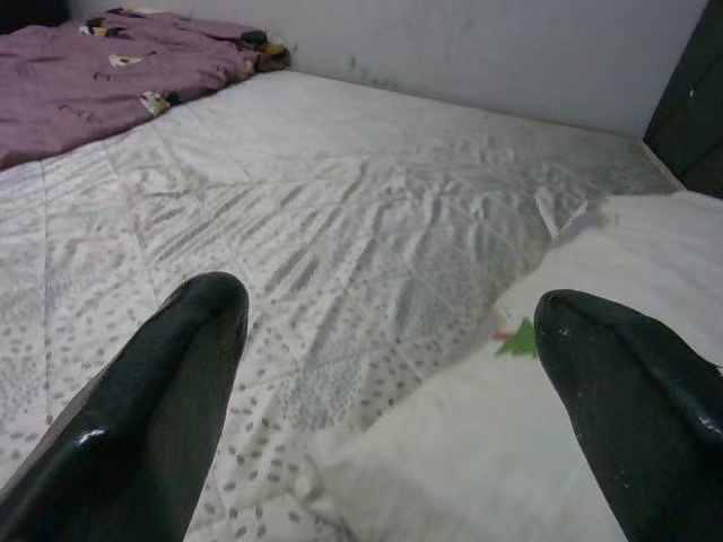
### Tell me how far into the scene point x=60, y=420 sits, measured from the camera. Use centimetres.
6.0 centimetres

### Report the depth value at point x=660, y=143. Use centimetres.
115.8 centimetres

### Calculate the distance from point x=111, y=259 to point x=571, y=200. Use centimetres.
78.1 centimetres

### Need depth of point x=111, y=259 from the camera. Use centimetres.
53.9 centimetres

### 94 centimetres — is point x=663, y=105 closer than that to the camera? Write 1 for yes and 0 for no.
0

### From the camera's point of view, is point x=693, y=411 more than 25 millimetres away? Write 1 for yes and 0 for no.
1

